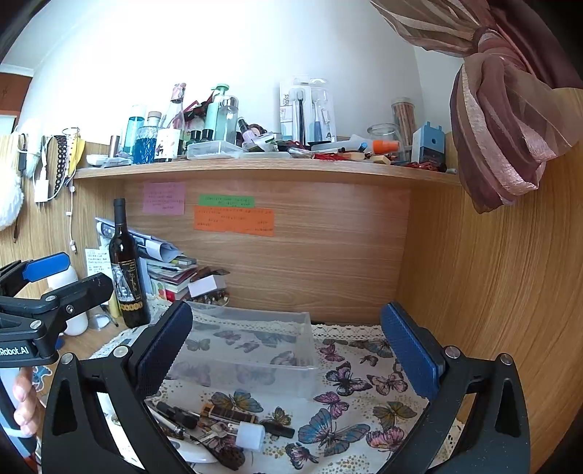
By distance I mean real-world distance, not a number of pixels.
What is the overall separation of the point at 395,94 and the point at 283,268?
53.2 cm

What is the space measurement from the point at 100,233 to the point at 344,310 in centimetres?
67.5

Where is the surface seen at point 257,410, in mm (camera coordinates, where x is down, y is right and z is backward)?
(244, -41, -258)

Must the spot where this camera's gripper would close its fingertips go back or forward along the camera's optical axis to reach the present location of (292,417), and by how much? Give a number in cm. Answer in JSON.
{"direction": "forward", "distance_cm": 12.0}

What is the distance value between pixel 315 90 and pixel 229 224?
1.217 ft

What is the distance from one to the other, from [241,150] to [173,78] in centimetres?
48.6

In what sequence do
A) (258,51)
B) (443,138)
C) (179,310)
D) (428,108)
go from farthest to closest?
(258,51), (428,108), (443,138), (179,310)

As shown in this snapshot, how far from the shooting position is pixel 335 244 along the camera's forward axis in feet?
1.666

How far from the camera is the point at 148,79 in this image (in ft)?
1.592

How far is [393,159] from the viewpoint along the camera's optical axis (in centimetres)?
28.0

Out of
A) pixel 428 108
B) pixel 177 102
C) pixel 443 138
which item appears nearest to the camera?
pixel 443 138

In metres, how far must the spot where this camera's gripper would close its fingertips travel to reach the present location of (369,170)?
0.216

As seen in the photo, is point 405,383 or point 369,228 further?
point 369,228

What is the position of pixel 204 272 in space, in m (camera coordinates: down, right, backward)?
(0.071, -0.190, -0.499)

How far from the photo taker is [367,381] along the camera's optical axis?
314mm

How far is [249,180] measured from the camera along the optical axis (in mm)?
502

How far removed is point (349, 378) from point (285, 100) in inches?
22.15

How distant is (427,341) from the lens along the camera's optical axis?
0.221 ft

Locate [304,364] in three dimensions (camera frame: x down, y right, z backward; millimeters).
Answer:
(220, 34, -362)

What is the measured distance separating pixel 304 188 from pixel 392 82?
382 millimetres

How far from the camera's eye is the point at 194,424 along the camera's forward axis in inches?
8.09

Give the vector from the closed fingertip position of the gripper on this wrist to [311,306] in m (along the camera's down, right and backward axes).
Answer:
(0.123, 0.064, -0.413)

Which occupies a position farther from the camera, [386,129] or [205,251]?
[205,251]

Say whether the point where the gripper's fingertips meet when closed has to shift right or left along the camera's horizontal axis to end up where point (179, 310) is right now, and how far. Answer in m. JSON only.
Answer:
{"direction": "left", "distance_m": 0.050}

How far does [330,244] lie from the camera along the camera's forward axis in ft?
1.672

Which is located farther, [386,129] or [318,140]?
[318,140]

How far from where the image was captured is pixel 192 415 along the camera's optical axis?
0.736 feet
